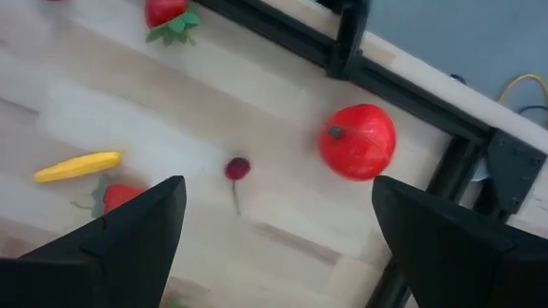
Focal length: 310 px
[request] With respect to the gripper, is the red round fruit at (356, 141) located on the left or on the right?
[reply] It's right for the red round fruit at (356, 141).
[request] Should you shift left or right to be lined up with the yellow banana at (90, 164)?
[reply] left
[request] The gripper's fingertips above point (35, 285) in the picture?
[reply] Yes.
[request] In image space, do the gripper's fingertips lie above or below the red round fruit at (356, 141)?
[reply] The gripper's fingertips appear below the red round fruit at (356, 141) in the picture.
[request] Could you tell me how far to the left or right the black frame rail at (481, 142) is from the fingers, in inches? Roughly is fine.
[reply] Approximately 7 in to the right.
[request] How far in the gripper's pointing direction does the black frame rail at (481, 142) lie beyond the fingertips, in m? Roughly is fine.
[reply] About 0.15 m.
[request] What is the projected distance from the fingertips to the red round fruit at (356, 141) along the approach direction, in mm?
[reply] The red round fruit at (356, 141) is 110 mm ahead.
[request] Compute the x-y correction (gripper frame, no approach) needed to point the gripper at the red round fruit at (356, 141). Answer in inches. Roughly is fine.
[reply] To center the red round fruit at (356, 141) on the tool axis, the gripper moves 2 in to the right and 1 in down.
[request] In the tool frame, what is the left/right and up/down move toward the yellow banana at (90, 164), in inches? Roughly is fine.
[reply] The in-plane displacement from the gripper axis to the yellow banana at (90, 164) amounts to 5 in to the left and 2 in down.
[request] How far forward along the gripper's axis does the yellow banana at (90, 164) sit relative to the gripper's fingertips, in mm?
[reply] Around 118 mm to go.
